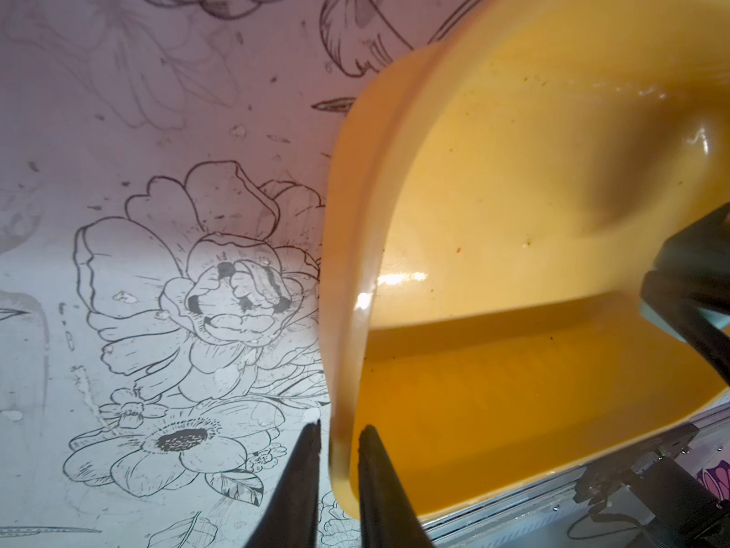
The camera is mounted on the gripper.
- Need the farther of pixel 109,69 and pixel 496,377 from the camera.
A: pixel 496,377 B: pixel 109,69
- A
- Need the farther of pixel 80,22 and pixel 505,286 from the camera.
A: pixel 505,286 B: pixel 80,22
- A
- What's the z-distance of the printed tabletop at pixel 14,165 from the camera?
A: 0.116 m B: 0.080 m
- B
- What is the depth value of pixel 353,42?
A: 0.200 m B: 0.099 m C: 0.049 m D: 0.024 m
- B
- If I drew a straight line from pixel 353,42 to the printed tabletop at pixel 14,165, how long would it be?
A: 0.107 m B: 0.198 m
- A
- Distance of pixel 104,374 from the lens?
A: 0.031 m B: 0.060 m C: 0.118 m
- C
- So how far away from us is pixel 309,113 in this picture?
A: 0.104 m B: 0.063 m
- A
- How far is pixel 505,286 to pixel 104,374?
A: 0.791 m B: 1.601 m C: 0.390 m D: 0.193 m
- D
